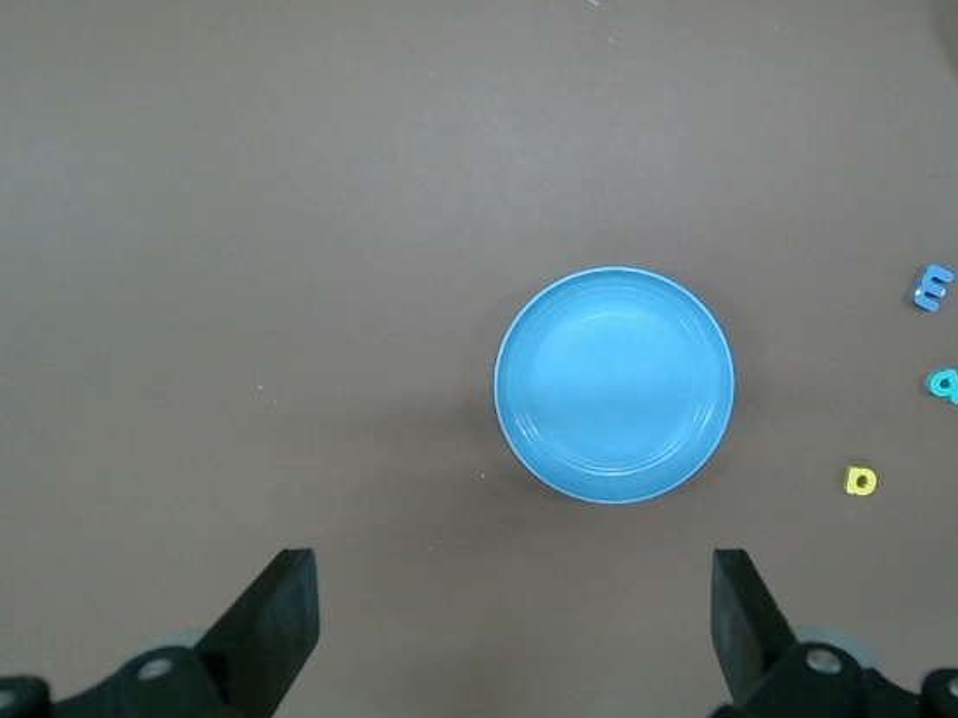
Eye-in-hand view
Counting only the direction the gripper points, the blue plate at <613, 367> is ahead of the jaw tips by 403 millimeters.
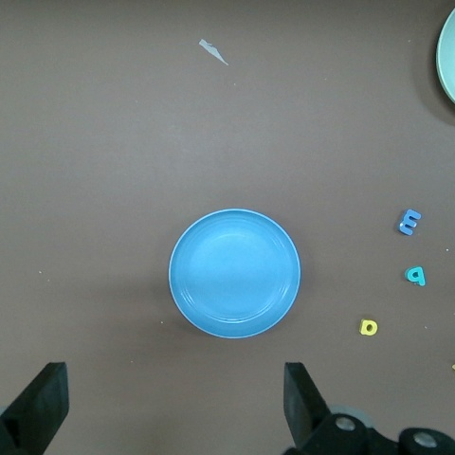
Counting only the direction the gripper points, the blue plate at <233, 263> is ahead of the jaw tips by 403 millimeters.
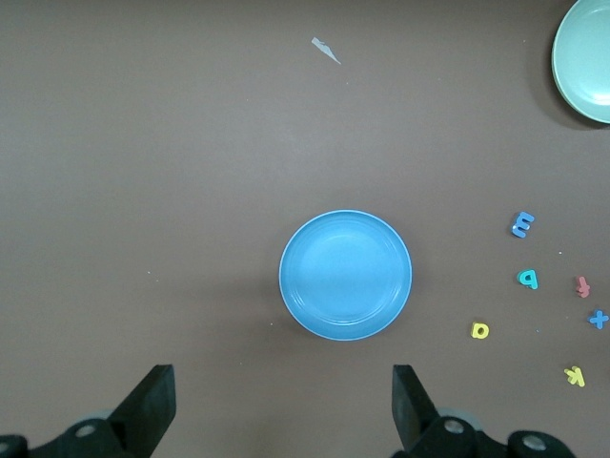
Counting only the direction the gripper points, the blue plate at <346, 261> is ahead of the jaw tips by 400 millimeters.
